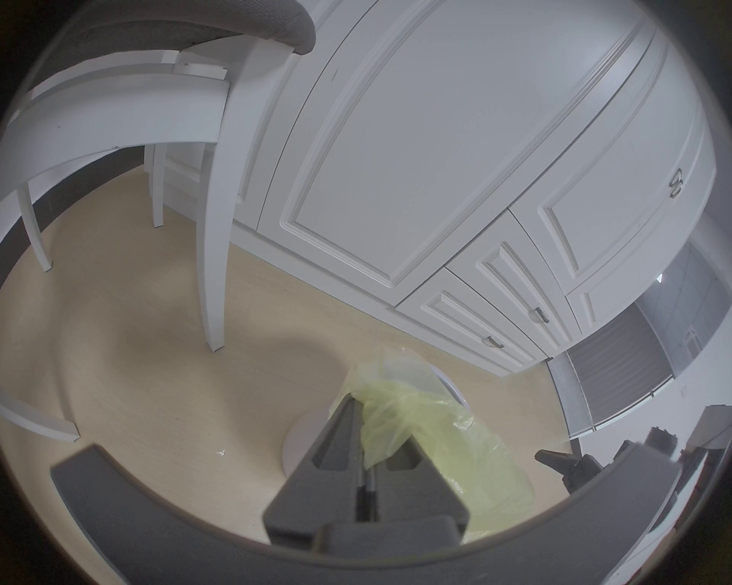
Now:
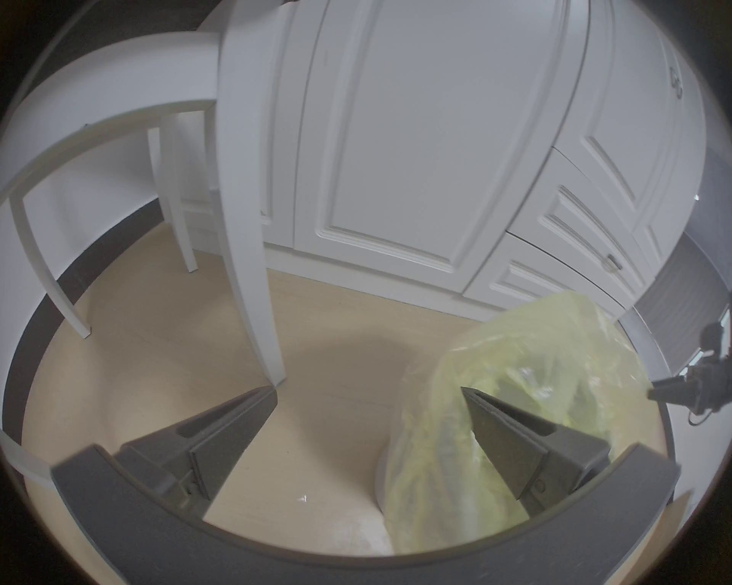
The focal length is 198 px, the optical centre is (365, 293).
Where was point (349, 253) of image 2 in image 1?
[304, 248]
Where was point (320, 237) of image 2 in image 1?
[282, 227]
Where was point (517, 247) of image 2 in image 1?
[451, 281]
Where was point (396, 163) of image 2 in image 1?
[363, 186]
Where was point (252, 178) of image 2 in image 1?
[231, 198]
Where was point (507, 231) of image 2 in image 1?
[444, 266]
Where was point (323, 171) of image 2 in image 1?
[299, 173]
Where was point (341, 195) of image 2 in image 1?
[309, 197]
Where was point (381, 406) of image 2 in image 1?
[300, 386]
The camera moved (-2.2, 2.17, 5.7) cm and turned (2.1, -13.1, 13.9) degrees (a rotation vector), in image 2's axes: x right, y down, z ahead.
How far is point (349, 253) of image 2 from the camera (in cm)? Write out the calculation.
Same point in image 1: (304, 248)
Lens distortion: small
Corrected for the turn = (304, 248) rotated by (-2.1, 13.1, -13.9) degrees = (343, 267)
Parallax in y = 267 - 253 = 14 px
Pixels from centre = 267 - 293 = -26 px
Depth = (focal length · move down - pixels from centre · move ahead) / parallax = (198 · 2.17 - (-26) · 5.7) / 14 = (429.66 - (-148.2)) / 14 = 577.86 / 14 = 41.3 cm
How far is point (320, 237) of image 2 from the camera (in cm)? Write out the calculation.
Same point in image 1: (282, 227)
Lens distortion: small
Corrected for the turn = (282, 227) rotated by (-2.1, 13.1, -13.9) degrees = (320, 254)
Parallax in y = 254 - 237 = 17 px
Pixels from centre = 254 - 293 = -39 px
Depth = (focal length · move down - pixels from centre · move ahead) / parallax = (198 · 2.17 - (-39) · 5.7) / 17 = (429.66 - (-222.3)) / 17 = 651.96 / 17 = 38.4 cm
